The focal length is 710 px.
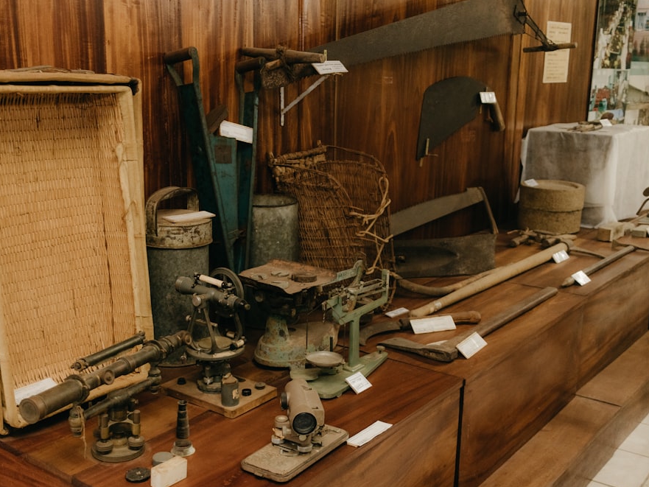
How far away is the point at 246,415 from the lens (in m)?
1.94

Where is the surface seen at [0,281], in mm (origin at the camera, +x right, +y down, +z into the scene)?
(-784, 93, 1698)

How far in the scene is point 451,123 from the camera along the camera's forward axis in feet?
13.0

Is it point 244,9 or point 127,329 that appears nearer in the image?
point 127,329

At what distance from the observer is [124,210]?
6.55 feet

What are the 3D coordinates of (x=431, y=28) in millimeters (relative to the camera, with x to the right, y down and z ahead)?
(504, -1017, 3365)

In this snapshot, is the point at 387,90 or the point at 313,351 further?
the point at 387,90

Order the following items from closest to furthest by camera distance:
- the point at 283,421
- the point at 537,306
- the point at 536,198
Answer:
the point at 283,421, the point at 537,306, the point at 536,198

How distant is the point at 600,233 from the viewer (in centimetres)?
415

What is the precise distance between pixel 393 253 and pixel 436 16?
1.20 m

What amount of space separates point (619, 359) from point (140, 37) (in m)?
2.81

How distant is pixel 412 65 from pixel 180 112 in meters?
1.55

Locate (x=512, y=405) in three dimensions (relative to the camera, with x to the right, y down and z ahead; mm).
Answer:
(687, 593, 2612)

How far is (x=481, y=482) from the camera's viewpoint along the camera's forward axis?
8.09 ft

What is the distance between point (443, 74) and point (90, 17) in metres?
2.20

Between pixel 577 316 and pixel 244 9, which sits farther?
pixel 577 316

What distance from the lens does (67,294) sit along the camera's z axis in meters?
1.96

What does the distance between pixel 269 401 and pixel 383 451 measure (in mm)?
368

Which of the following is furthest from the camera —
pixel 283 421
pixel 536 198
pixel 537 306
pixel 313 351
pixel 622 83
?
pixel 622 83

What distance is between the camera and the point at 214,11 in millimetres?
2498

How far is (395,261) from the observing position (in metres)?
3.36

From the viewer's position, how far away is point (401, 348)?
246cm

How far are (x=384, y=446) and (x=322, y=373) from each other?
0.37 meters
